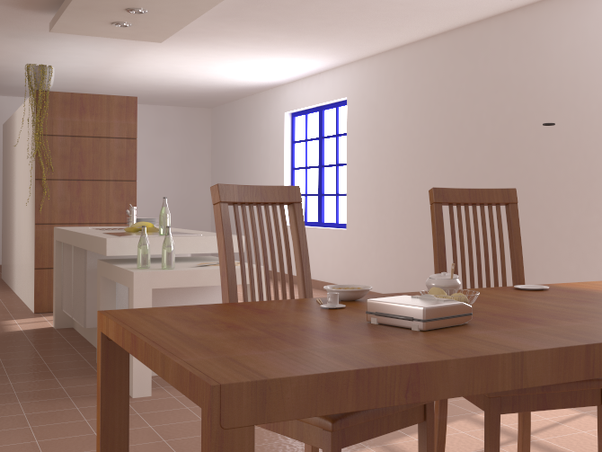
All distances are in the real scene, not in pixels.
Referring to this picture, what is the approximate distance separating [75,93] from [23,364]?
3133 millimetres

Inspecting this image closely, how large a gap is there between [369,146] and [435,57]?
1405 mm

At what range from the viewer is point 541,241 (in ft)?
18.9

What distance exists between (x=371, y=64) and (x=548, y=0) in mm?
2644

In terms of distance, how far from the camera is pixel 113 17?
591 cm

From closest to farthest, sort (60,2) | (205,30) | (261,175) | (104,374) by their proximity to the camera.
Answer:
(104,374) → (60,2) → (205,30) → (261,175)

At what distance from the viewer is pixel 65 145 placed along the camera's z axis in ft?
24.2

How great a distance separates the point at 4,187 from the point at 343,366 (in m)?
9.88

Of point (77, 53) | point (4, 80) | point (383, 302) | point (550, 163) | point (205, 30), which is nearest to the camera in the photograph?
point (383, 302)

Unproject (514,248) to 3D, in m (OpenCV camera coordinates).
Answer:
(0.76, 0.08, 2.80)

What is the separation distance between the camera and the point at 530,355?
1.44 m

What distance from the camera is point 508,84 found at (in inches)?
240

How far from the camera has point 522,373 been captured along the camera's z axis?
1439 millimetres

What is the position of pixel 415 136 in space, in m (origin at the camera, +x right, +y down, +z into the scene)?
(1.06, -0.83, 7.32)

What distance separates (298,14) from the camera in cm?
630

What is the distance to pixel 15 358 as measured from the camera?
5284mm

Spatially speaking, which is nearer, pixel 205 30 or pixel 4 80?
pixel 205 30

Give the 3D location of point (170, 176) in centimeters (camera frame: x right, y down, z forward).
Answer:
(-204, -78, 1261)

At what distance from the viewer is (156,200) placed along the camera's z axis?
1254 cm

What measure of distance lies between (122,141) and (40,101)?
0.80m

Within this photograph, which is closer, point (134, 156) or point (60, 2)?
point (60, 2)

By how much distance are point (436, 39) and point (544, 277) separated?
245 cm

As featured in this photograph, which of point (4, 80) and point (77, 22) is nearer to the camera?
point (77, 22)
